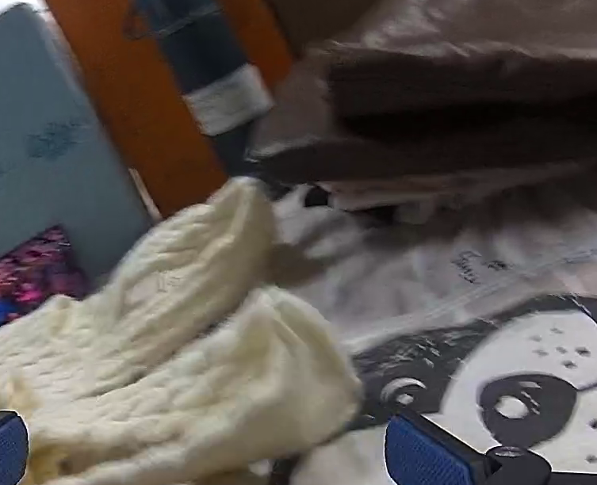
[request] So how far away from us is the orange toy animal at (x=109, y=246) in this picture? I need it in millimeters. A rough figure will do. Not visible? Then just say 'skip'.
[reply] skip
[request] Give a pixel on a cartoon animal, and its distance along the optical axis in millimeters. Not visible? Then just say 'skip'.
[reply] (x=525, y=383), 180 millimeters
